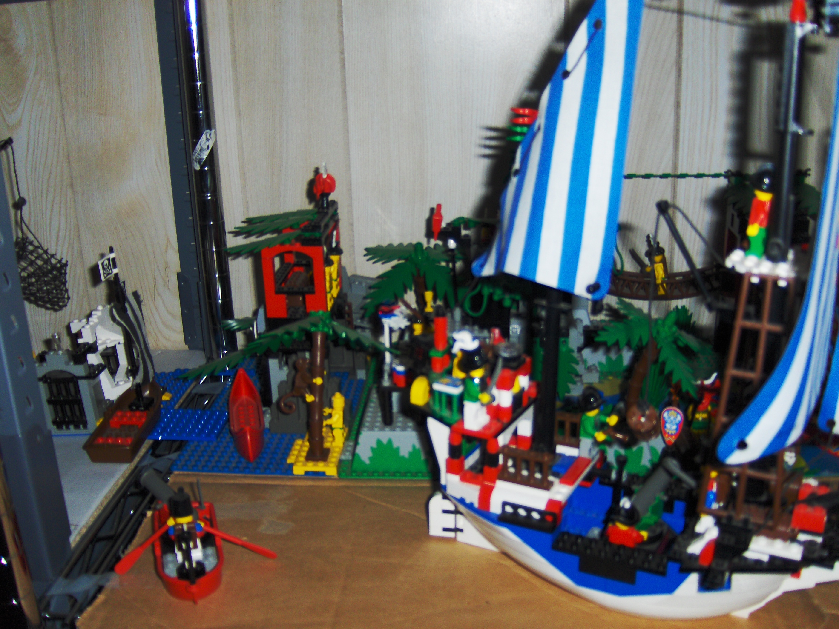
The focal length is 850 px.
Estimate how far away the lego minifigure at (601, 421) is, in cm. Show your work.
Opposite edges: (592, 386), (590, 456)
True size ≈ 3.8 cm
Size in the image = √((592 − 590)² + (456 − 386)²) = 70 px
Distance from the camera = focal length × true size / size in the image = 850 × 3.8 / 70 = 46.1 cm
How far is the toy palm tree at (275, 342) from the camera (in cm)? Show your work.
Opposite edges: (181, 377), (388, 345)
True size ≈ 15.6 cm
Size in the image = √((388 − 181)² + (377 − 345)²) = 209 px
Distance from the camera = focal length × true size / size in the image = 850 × 15.6 / 209 = 63.4 cm
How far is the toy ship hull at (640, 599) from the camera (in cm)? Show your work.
Opposite edges: (452, 498), (784, 578)
True size ≈ 20.4 cm
Size in the image = √((784 − 452)² + (578 − 498)²) = 342 px
Distance from the camera = focal length × true size / size in the image = 850 × 20.4 / 342 = 50.7 cm
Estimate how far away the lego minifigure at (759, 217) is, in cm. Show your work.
Opposite edges: (766, 166), (757, 257)
True size ≈ 4.4 cm
Size in the image = √((766 − 757)² + (257 − 166)²) = 91 px
Distance from the camera = focal length × true size / size in the image = 850 × 4.4 / 91 = 41.1 cm
